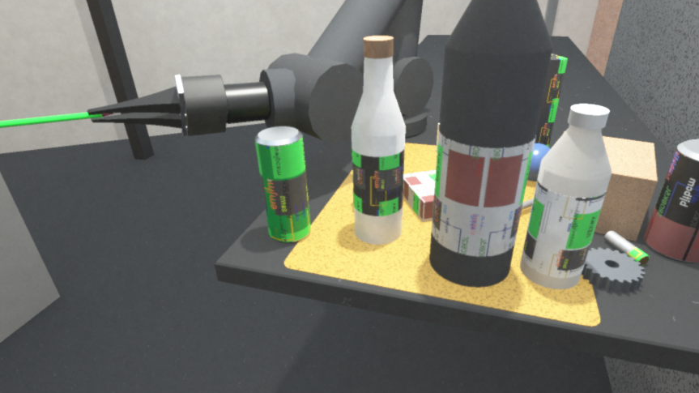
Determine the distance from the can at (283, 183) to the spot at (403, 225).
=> ~16.8 cm.
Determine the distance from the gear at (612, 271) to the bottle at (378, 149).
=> ~27.0 cm.
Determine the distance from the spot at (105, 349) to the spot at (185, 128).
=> ~130.2 cm.
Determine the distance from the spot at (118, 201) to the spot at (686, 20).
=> ~266.7 cm.
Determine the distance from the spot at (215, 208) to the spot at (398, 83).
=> ~183.4 cm.
